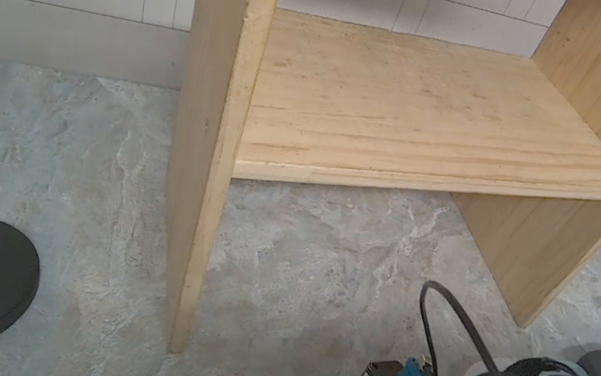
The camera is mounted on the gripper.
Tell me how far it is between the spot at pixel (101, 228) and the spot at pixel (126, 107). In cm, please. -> Approx. 16.3 cm.
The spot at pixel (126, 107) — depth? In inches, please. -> Approx. 24.2 in.
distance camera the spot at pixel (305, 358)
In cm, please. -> Approx. 47.8 cm.
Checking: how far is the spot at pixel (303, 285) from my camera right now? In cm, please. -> Approx. 52.5 cm.
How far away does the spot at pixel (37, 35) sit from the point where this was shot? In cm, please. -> Approx. 64.1 cm.
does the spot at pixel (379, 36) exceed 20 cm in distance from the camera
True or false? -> True.
